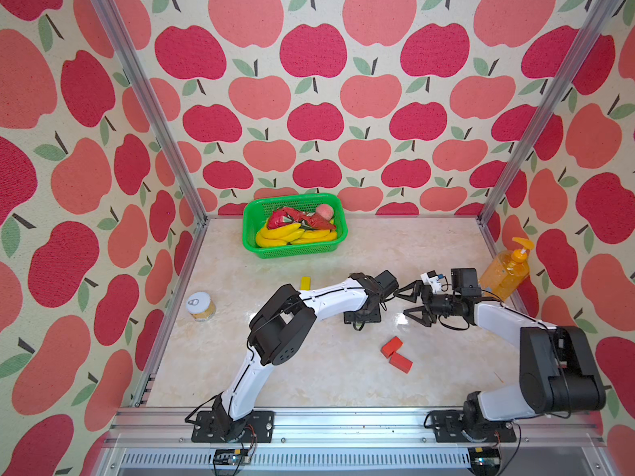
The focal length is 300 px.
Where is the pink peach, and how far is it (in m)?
(326, 210), 1.156 m
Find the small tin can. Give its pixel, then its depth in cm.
(200, 304), 91.8 cm
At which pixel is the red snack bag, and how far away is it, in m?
(287, 216), 1.101 m
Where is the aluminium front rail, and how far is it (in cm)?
(556, 448), 77.7 cm
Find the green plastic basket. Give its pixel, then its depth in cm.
(257, 209), 115.3 cm
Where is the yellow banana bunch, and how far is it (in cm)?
(285, 235), 106.4 cm
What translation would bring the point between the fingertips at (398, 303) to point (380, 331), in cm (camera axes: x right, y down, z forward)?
-4.9, 9.4, 3.7
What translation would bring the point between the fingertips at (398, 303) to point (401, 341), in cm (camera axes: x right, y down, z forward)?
0.9, 11.5, 0.2
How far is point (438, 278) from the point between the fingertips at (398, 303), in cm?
13.7
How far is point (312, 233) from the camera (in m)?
1.091
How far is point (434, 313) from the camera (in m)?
0.808
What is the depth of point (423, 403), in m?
0.794
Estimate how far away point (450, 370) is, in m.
0.851
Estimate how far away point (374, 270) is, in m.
1.072
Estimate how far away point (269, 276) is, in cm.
105.8
